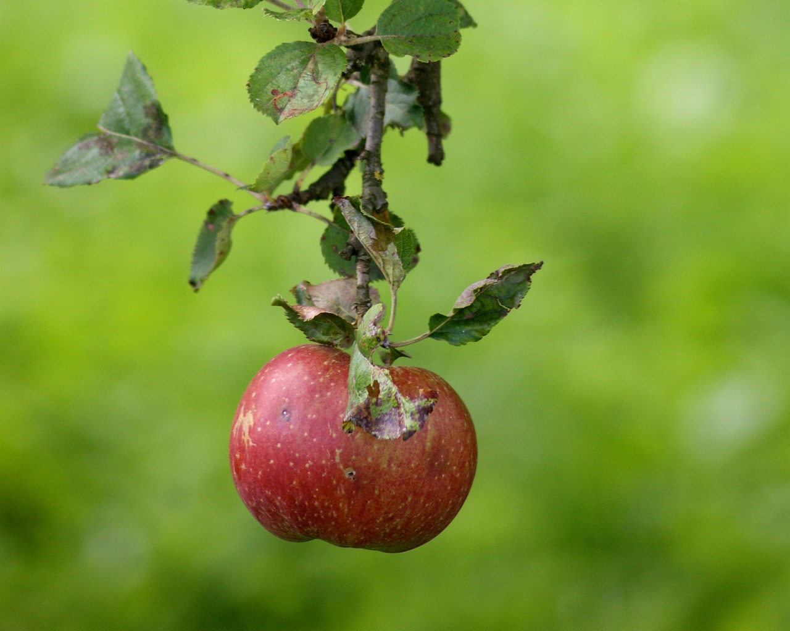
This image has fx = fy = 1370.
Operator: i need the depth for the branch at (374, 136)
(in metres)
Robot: 0.401 m
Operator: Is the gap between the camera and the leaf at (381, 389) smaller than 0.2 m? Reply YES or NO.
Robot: NO
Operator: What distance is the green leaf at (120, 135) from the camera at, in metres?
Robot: 0.460 m
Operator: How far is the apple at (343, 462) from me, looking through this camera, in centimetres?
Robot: 39.8 cm
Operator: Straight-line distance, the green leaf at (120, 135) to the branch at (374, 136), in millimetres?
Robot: 105 mm
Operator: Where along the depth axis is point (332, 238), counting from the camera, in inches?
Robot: 17.2 in
